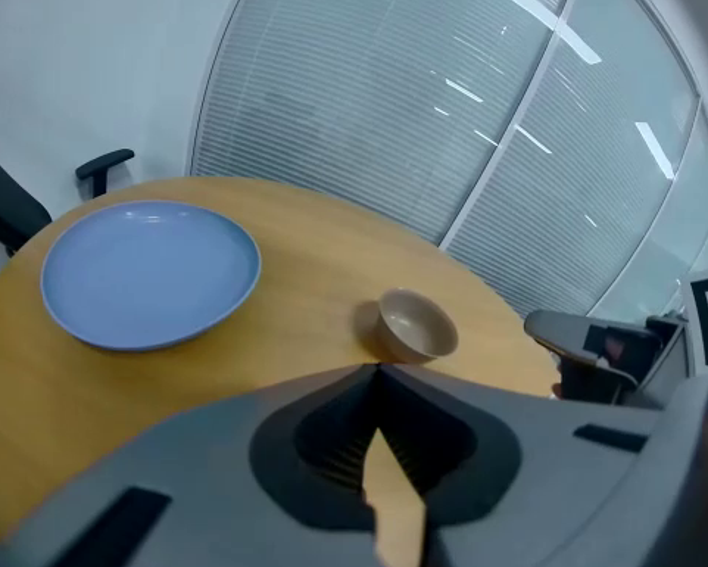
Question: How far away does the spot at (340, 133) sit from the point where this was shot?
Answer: About 0.633 meters from the camera.

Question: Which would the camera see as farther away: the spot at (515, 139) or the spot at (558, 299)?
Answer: Probably the spot at (558, 299).

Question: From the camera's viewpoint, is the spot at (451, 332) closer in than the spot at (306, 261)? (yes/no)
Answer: Yes.

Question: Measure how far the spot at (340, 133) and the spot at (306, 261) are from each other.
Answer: Close to 0.536 meters.

